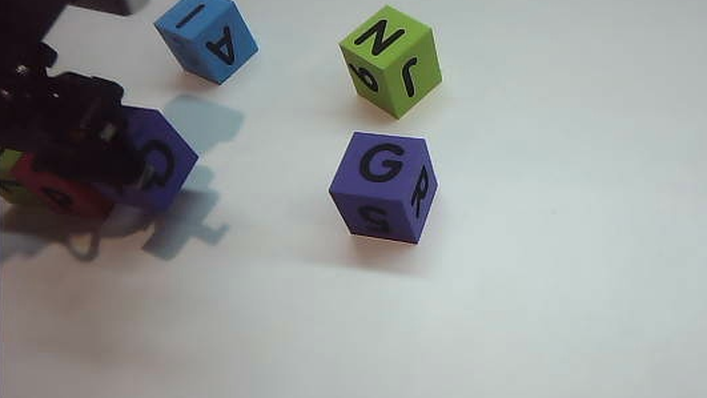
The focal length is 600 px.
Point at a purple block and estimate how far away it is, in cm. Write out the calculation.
Position in the image: (384, 187)
Edge pixels: (376, 235), (391, 135)
Size in pixels = √((391 - 376)² + (235 - 135)²) = 101 px
Actual size ≈ 6.8 cm
Depth = focal length · actual size / size in pixels = 600 · 6.8 / 101 = 40.4 cm
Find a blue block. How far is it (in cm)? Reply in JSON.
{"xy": [203, 29], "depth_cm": 49.3}
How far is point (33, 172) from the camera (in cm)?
43.6
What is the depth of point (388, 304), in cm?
39.1
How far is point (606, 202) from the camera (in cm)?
40.0
